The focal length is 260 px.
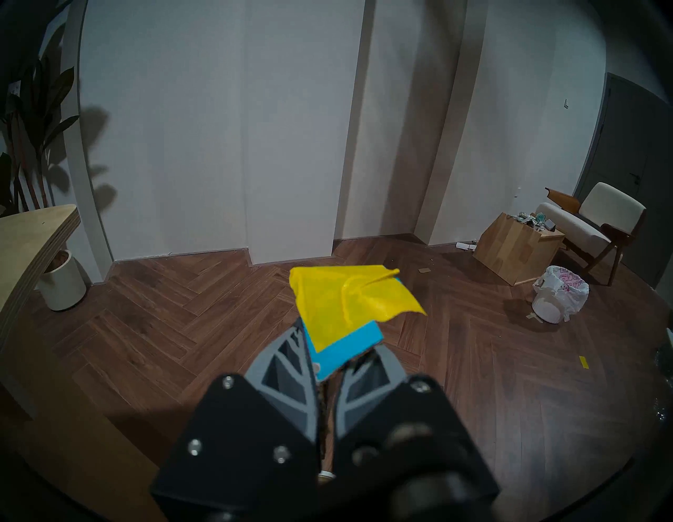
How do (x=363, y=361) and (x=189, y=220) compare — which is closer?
(x=363, y=361)

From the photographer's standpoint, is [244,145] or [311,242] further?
[311,242]

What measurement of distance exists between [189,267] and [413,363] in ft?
4.043

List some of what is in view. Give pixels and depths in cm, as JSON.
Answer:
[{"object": "yellow-and-blue package", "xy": [349, 310], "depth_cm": 10.4}]

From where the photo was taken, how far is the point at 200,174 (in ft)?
4.182

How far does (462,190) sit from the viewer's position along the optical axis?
1.752 meters

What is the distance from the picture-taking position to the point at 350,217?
1.767m

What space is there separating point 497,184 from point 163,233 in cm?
233.9

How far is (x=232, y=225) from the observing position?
148.6 cm

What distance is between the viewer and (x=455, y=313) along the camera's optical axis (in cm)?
128.0

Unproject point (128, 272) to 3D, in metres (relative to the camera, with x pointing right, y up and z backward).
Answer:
(-1.084, -0.074, -1.260)

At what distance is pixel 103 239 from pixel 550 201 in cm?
345.1

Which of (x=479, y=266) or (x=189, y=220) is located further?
(x=479, y=266)

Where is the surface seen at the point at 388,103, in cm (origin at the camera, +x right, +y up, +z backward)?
(34.7, 91.7, -143.2)

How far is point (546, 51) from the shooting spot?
1.343 m

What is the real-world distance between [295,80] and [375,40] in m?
0.582

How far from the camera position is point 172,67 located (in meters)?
0.971

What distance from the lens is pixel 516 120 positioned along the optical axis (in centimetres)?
159.0
